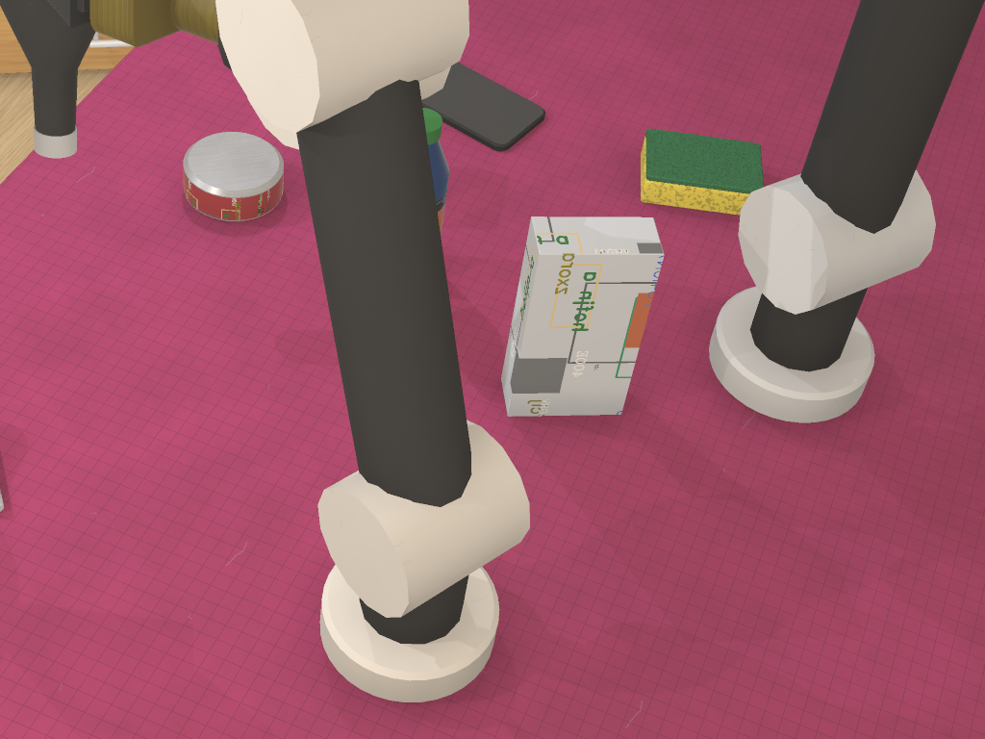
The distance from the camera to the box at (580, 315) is 1.23 m.
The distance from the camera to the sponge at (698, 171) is 1.49 m.
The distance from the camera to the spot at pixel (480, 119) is 1.54 m.
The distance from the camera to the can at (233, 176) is 1.40 m.
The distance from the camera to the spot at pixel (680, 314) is 1.41 m.
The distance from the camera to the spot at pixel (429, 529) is 1.01 m.
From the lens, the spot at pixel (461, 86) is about 1.57 m away.
